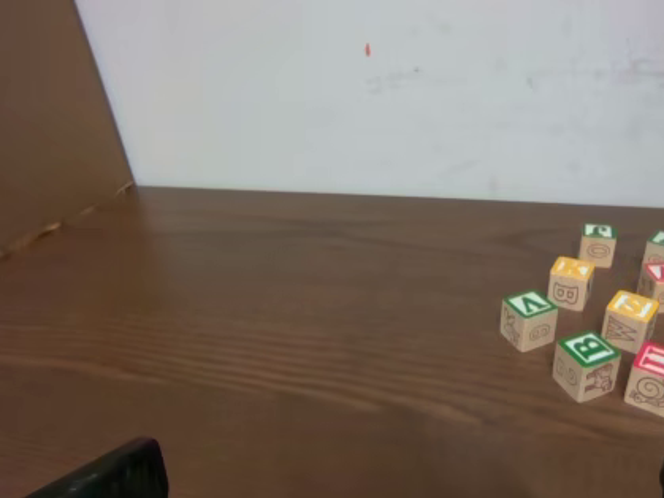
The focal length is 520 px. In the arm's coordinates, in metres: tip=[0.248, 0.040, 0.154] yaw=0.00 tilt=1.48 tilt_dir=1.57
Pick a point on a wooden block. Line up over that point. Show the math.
Wooden block: at (661, 370)
Spot straight below the gripper: below the picture
Gap right in the picture ≈ 0.150 m
Gap up in the picture ≈ 0.176 m
Picture right, in the arm's axes = (cos(yaw), sin(yaw)) = (cos(0.00), sin(0.00)) = (1.000, 0.000)
Picture up, in the arm's axes = (-sin(yaw), cos(yaw)) = (0.000, 1.000)
Move = gap right × picture right + gap up × picture up = 0.150 × (1.000, 0.000) + 0.176 × (0.000, 1.000) = (0.150, 0.176) m
Goal = tip + move = (0.248, 0.040) + (0.150, 0.176) = (0.398, 0.216) m
Length of the move = √(0.150² + 0.176²) = 0.231 m
Lined up before the move (within 0.02 m)? 0.231 ≥ 0.02, so no
